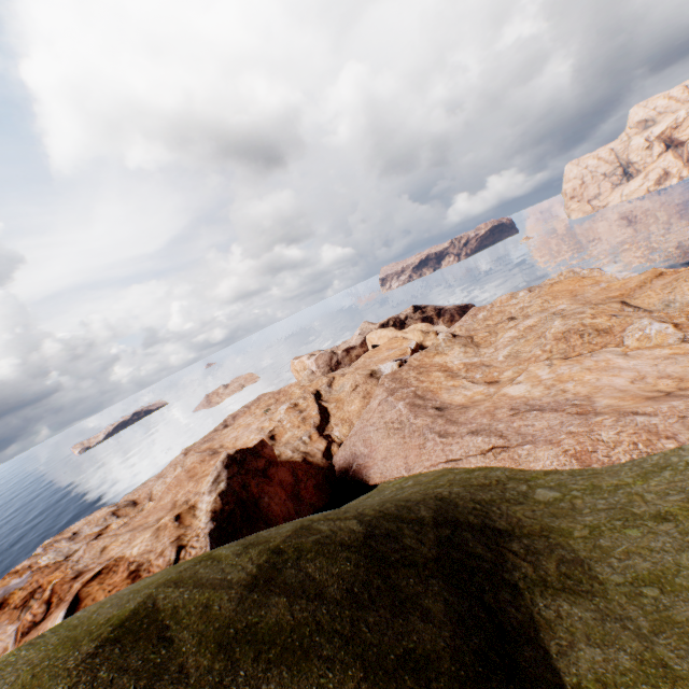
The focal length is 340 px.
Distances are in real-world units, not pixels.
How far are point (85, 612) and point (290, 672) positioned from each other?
5809 millimetres

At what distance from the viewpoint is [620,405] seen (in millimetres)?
20875

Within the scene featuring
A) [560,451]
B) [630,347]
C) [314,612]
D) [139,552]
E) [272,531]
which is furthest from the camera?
[630,347]

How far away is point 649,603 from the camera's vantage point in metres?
9.23

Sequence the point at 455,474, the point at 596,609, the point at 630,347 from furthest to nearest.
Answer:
the point at 630,347 → the point at 455,474 → the point at 596,609

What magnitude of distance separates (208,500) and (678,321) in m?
37.6

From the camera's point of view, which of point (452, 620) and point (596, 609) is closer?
point (452, 620)

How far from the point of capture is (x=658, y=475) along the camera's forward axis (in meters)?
15.3

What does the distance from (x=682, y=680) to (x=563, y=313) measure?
37.0 metres

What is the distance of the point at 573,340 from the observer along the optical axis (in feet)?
105

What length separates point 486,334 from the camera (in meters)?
48.0

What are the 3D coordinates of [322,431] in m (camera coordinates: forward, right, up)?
(43.97, -2.82, -11.06)

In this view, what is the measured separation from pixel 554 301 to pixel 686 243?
199 feet

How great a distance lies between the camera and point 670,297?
32.4m

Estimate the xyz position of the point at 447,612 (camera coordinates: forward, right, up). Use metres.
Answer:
(8.71, 2.60, -6.76)

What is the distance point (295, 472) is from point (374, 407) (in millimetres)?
12703

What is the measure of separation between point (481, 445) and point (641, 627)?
15.3m

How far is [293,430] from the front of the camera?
4703cm

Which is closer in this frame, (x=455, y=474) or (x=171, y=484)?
(x=455, y=474)

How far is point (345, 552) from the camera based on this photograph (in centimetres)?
1034

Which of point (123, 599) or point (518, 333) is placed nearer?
point (123, 599)

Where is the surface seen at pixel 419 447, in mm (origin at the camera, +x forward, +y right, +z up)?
(28906, 6278, -8627)

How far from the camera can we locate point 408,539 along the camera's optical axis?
38.1 feet
